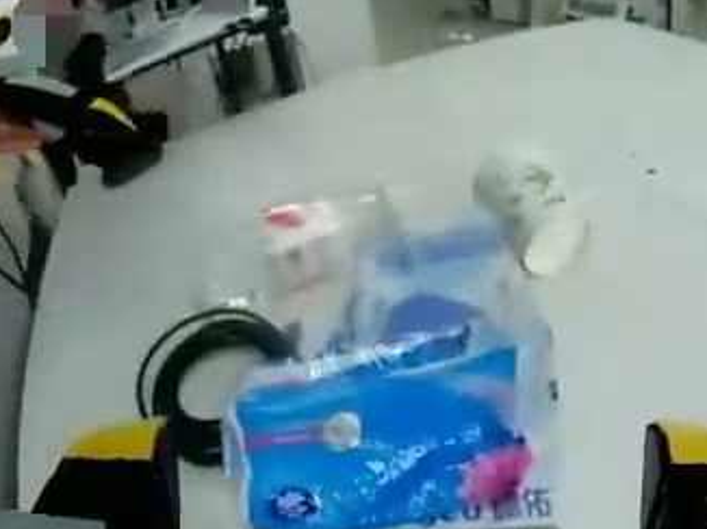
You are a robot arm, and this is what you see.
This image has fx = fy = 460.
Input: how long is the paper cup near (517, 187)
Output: ~3.7 inches.
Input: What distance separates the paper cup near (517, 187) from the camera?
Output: ~12.1 inches.
